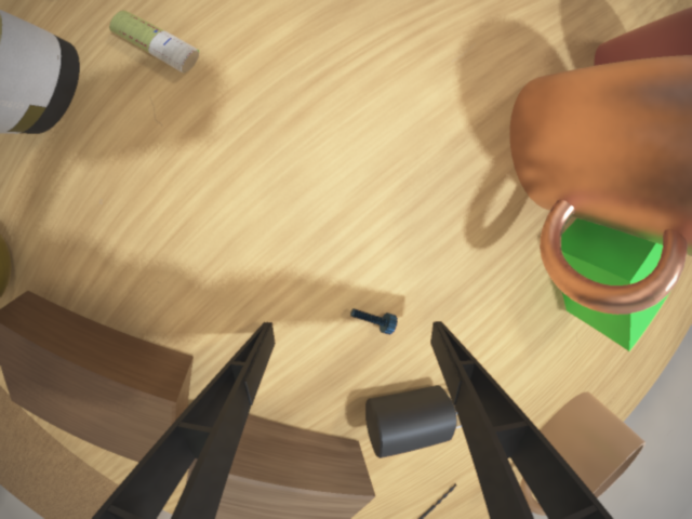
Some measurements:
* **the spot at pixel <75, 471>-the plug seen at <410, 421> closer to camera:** The plug seen at <410, 421>
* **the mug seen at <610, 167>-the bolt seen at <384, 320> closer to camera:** The mug
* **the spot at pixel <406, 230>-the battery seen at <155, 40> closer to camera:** The battery seen at <155, 40>
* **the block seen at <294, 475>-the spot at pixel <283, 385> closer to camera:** The block seen at <294, 475>
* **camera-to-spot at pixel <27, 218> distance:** 9.0 cm
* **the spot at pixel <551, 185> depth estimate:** 11.0 cm
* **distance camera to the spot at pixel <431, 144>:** 11.9 cm
